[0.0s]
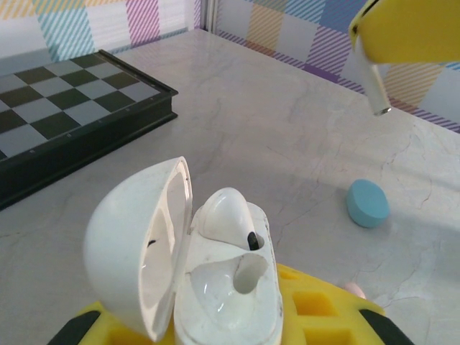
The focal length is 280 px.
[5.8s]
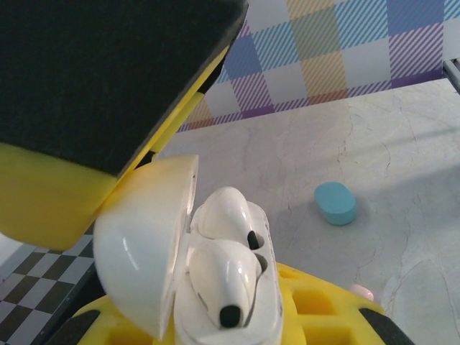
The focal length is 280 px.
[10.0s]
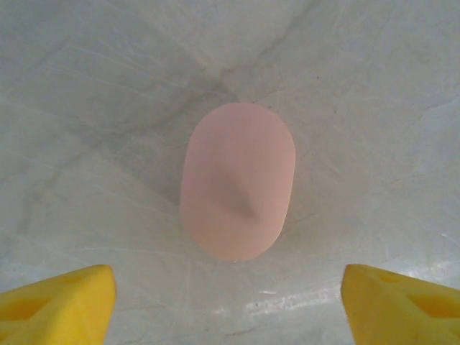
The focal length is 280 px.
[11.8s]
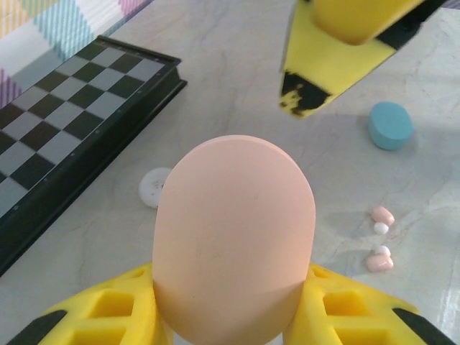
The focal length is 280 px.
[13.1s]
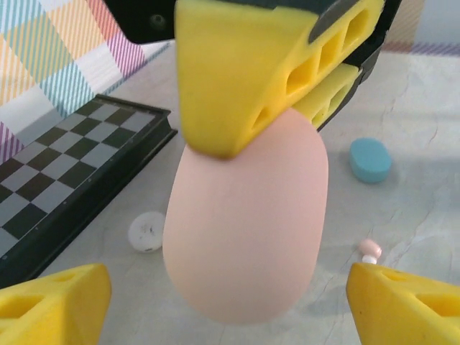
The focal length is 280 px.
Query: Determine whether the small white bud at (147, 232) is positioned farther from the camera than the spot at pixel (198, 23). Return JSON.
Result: {"result": true}
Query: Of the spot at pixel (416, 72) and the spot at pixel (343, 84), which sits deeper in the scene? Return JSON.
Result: {"result": "spot at pixel (416, 72)"}
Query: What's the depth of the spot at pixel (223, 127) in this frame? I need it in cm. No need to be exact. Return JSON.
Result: {"result_cm": 7}
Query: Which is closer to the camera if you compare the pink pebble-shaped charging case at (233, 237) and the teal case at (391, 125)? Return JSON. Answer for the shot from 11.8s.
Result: {"result": "pink pebble-shaped charging case"}
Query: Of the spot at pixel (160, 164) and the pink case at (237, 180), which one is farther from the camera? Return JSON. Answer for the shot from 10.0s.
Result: {"result": "spot at pixel (160, 164)"}
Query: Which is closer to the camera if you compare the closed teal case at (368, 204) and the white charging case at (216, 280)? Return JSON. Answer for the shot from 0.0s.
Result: {"result": "white charging case"}
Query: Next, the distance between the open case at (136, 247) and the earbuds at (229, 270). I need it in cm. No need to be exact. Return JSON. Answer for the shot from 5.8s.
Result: {"result_cm": 2}
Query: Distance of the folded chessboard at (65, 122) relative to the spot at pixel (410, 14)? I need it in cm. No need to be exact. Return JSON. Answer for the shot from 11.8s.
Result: {"result_cm": 37}
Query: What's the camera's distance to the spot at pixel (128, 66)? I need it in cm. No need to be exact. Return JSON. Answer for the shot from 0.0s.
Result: {"result_cm": 44}
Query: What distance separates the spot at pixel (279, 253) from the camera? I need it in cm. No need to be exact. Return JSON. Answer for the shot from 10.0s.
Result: {"result_cm": 13}
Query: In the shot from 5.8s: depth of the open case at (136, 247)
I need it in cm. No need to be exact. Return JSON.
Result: {"result_cm": 5}
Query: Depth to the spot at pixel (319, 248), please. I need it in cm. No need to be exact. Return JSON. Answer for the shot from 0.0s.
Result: {"result_cm": 30}
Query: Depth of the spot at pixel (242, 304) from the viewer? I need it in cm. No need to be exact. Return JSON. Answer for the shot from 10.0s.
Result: {"result_cm": 13}
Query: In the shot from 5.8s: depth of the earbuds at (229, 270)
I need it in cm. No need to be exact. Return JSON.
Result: {"result_cm": 6}
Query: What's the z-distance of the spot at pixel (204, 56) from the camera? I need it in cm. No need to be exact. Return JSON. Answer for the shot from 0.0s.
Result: {"result_cm": 60}
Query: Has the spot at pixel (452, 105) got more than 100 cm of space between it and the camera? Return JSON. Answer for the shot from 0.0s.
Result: {"result": false}
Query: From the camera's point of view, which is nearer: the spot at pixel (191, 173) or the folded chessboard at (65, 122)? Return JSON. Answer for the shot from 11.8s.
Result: {"result": "spot at pixel (191, 173)"}
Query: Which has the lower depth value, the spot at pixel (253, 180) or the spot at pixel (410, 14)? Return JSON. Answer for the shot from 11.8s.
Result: {"result": "spot at pixel (253, 180)"}
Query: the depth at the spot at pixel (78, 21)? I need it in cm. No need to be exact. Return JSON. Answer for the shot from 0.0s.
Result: {"result_cm": 50}
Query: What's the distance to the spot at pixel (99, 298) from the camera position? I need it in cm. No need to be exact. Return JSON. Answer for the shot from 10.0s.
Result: {"result_cm": 8}
